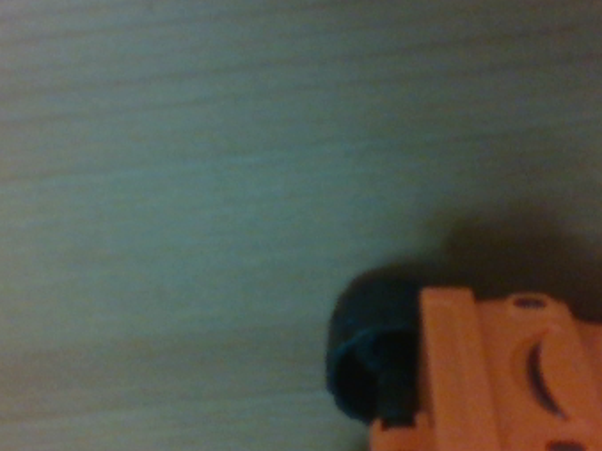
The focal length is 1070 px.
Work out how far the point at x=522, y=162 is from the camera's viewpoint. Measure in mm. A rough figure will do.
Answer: 147
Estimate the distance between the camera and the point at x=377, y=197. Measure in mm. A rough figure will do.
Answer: 152
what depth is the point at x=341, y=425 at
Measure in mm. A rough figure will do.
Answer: 179
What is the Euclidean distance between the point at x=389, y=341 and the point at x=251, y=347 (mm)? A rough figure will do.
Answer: 29
